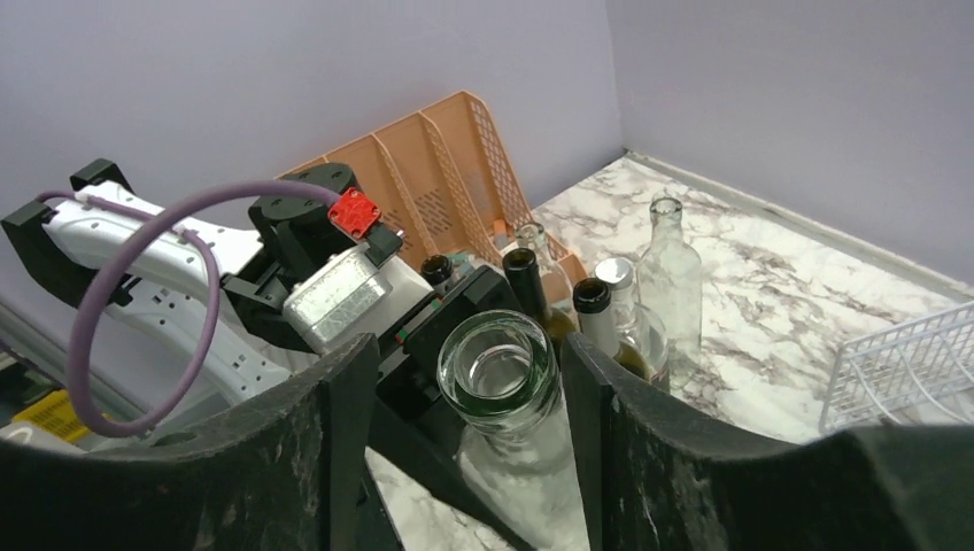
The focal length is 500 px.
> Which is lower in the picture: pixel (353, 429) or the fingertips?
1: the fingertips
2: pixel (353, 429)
2
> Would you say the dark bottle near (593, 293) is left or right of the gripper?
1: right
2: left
1
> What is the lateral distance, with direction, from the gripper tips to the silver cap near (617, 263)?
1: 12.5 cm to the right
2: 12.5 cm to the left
1
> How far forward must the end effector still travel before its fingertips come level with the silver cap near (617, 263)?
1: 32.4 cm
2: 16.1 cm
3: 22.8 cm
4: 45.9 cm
3
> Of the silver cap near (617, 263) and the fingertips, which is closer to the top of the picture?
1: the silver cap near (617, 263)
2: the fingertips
1
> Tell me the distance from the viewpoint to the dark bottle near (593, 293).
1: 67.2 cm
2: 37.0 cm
2
